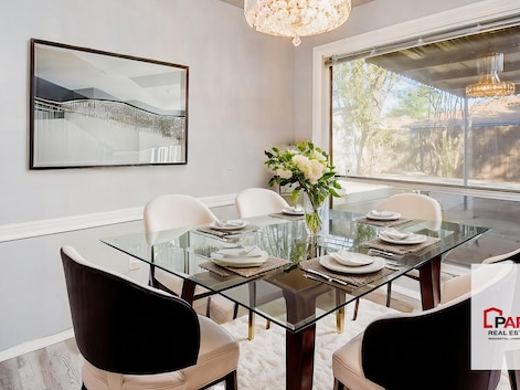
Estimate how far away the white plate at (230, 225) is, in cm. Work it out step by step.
Edge pixels: (209, 228), (247, 224)
Physical size ≈ 22.4 cm
Size in pixels = √((247 − 209)² + (228 − 224)²) = 38 px
Focal length ≈ 350 px
Depth = focal length × physical size / size in pixels = 350 × 22.4 / 38 = 206.3 cm
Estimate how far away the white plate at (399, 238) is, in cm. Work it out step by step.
Edge pixels: (378, 235), (426, 241)
Physical size ≈ 23.9 cm
Size in pixels = √((426 − 378)² + (241 − 235)²) = 48 px
Depth = focal length × physical size / size in pixels = 350 × 23.9 / 48 = 174.3 cm
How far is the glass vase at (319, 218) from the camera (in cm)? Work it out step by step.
Edge pixels: (309, 196), (309, 234)
Physical size ≈ 20.3 cm
Size in pixels = 234 − 196 = 38 px
Depth = focal length × physical size / size in pixels = 350 × 20.3 / 38 = 187.0 cm
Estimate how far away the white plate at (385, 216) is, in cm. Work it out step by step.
Edge pixels: (365, 215), (401, 216)
Physical size ≈ 22.7 cm
Size in pixels = √((401 − 365)² + (216 − 215)²) = 36 px
Depth = focal length × physical size / size in pixels = 350 × 22.7 / 36 = 220.7 cm
